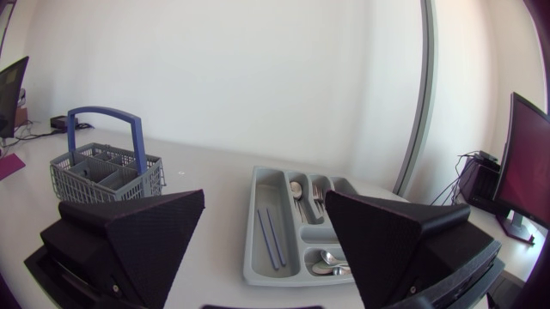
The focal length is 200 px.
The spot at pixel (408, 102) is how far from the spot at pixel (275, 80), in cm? Around 65.6 centimetres.
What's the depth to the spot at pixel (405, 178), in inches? Estimated at 23.6 inches.
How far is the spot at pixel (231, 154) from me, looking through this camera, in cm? Maybe 78.7 centimetres.
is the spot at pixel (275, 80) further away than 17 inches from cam yep
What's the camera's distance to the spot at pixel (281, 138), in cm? The depth is 80.7 centimetres.
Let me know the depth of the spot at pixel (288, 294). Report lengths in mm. Its depth is about 223 millimetres.
